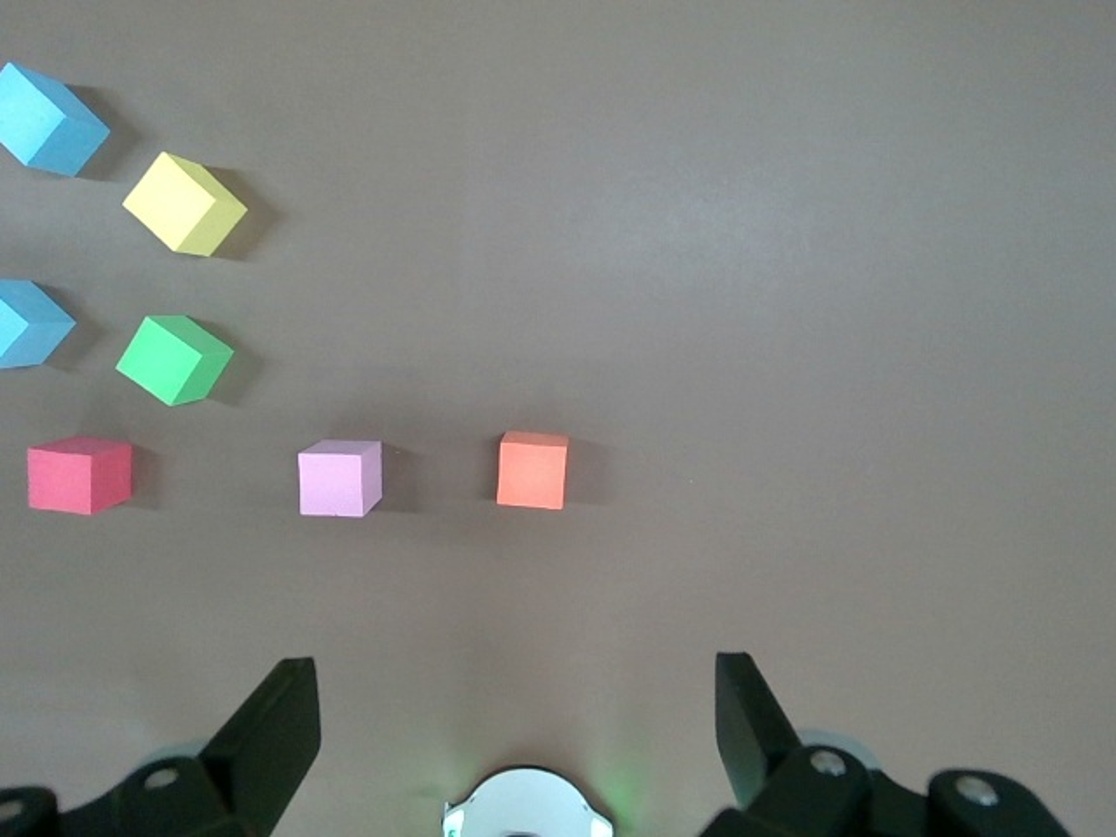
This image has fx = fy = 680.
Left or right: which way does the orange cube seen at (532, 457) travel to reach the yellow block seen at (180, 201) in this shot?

left

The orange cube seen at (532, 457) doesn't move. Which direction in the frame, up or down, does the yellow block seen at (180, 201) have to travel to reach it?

down

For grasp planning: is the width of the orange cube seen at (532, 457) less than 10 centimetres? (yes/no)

yes

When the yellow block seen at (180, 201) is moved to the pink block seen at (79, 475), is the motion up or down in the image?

down

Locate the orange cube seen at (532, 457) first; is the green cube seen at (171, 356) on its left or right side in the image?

left

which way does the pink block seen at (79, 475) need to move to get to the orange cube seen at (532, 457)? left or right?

right

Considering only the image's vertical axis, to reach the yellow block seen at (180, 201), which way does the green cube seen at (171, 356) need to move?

up

